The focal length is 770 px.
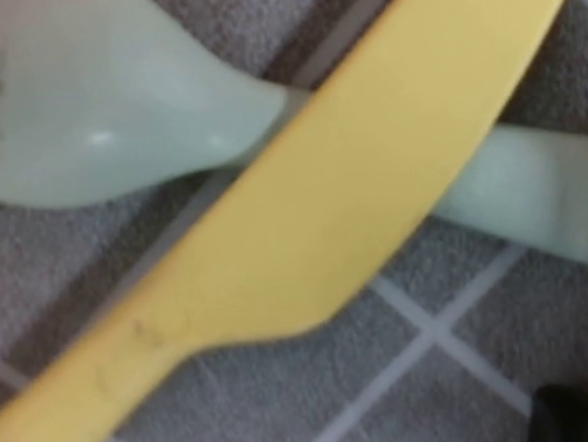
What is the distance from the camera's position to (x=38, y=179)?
0.097 m

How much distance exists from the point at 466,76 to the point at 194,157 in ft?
0.114

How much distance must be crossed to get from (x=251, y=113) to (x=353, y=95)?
1.3cm

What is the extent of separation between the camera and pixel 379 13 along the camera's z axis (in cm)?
10.0

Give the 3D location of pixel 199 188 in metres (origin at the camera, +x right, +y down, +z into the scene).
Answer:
(-0.013, -0.005, 0.109)

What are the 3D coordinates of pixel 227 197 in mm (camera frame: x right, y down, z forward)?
(-8, -3, 96)

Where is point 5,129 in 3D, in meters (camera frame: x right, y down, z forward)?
(-0.035, -0.011, 0.096)

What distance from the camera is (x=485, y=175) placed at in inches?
3.82

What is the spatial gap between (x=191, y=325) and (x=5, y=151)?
0.102 feet

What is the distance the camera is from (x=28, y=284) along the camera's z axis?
0.378ft

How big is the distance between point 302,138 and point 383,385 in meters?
0.043

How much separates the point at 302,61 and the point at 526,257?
4.1 centimetres

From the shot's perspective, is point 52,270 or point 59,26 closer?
point 59,26

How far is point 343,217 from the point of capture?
0.313 feet

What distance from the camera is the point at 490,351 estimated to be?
0.112 metres

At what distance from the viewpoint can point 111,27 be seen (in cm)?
9.3

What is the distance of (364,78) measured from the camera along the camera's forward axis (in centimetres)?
9.2

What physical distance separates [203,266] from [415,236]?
0.102 feet

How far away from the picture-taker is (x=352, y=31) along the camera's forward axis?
0.332 feet

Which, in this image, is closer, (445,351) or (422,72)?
(422,72)

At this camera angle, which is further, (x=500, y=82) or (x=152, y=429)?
(x=152, y=429)
